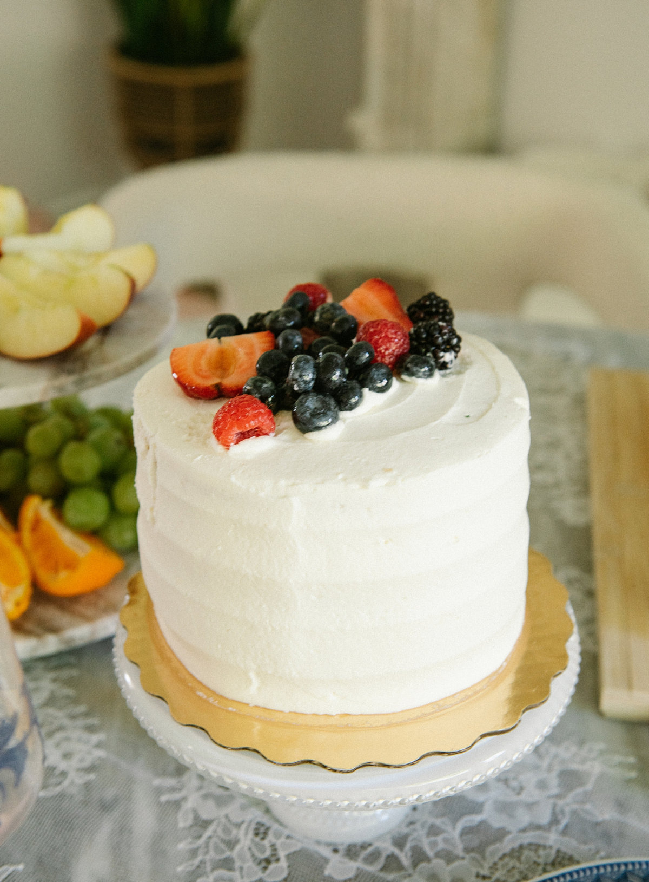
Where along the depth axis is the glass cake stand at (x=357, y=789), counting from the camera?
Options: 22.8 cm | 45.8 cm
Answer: 45.8 cm
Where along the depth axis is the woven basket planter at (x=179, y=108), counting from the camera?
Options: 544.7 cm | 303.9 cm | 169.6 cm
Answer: 169.6 cm
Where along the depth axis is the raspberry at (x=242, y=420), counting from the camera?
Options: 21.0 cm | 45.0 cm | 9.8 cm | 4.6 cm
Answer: 45.0 cm
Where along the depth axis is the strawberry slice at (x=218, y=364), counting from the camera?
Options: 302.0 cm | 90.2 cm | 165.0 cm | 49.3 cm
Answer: 49.3 cm
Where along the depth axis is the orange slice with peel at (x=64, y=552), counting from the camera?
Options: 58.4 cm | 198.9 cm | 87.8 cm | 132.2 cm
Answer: 58.4 cm
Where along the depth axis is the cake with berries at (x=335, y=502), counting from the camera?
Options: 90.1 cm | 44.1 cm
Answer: 44.1 cm
